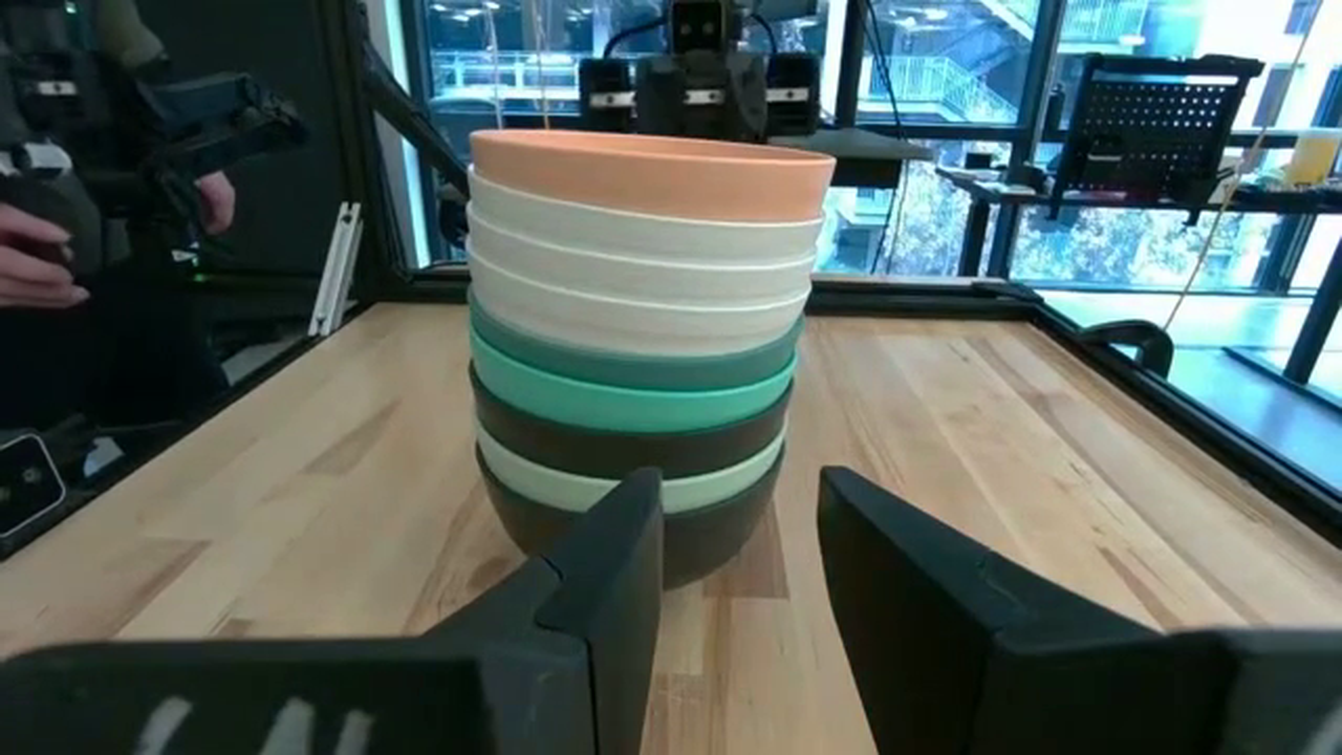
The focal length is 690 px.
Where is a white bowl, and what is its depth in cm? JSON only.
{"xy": [579, 227], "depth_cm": 22.8}
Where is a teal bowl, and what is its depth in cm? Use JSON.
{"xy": [590, 405], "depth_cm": 25.4}
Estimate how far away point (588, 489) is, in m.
0.268
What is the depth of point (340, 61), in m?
0.663
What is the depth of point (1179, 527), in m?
0.408
